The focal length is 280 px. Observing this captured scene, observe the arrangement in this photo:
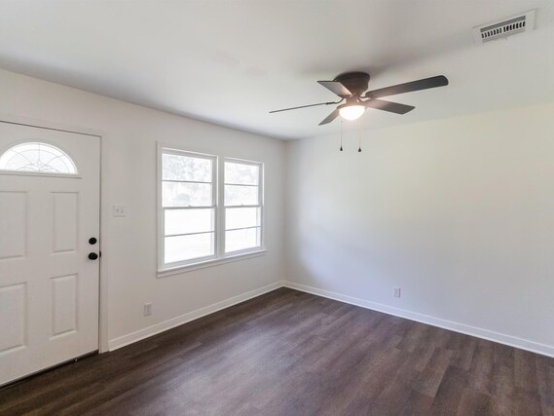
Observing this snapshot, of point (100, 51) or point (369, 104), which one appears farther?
point (369, 104)

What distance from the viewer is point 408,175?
12.5 ft

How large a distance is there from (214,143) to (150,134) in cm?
89

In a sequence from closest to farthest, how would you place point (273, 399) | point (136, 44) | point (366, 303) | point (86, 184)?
point (136, 44) < point (273, 399) < point (86, 184) < point (366, 303)

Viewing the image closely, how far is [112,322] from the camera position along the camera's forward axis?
2811 millimetres

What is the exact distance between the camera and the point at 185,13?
152 centimetres

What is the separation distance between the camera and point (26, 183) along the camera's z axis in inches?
88.9

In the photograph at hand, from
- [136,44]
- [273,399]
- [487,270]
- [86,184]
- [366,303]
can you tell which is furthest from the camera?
[366,303]

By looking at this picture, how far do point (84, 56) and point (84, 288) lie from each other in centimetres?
200

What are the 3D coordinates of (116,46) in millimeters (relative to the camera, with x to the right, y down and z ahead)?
(-1060, -1064, 1822)

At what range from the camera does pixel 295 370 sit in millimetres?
2568

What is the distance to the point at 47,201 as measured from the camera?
2.37m

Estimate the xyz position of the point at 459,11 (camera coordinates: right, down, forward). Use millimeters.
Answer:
(952, -1033, 1542)

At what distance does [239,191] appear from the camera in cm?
430

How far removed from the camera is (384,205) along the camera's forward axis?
3999mm

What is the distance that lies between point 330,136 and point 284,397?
349 centimetres

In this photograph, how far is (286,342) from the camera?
3073 mm

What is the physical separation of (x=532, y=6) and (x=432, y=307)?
320cm

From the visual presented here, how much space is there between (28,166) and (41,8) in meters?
1.37

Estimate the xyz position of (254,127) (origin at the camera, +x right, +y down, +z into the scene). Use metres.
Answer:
(-0.32, -1.12, 3.93)

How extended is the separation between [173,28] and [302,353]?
2.92 metres

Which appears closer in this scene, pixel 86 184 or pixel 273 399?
pixel 273 399

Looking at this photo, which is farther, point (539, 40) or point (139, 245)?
point (139, 245)
